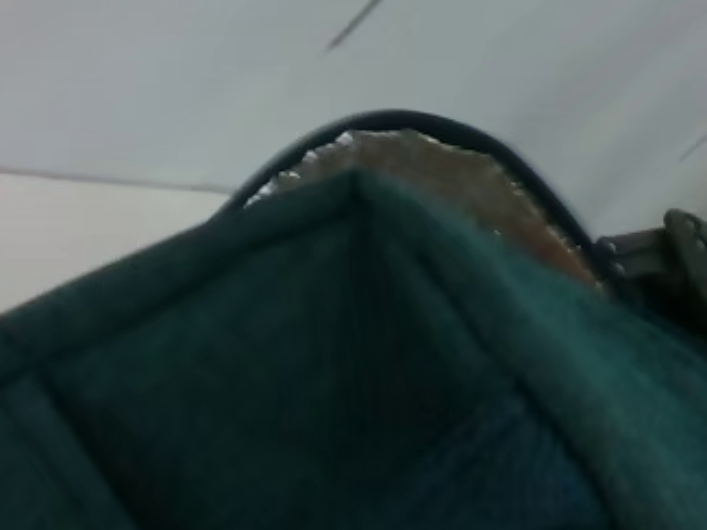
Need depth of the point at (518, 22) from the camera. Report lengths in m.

0.760 m

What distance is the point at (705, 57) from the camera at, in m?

1.056 m

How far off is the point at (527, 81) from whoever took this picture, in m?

0.856 m

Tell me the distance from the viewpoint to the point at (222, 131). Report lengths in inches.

26.0 in

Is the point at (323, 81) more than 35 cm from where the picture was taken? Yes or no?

yes

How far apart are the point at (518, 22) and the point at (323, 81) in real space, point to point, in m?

0.147 m

